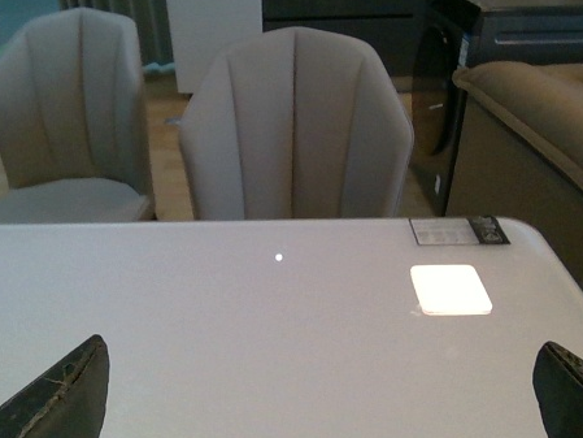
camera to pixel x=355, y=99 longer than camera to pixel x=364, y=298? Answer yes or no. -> yes
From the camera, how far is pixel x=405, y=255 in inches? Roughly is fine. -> 30 inches
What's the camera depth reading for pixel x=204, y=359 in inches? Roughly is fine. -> 22 inches
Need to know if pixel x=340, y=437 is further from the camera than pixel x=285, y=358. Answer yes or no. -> no
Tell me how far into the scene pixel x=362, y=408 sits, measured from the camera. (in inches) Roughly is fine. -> 20 inches
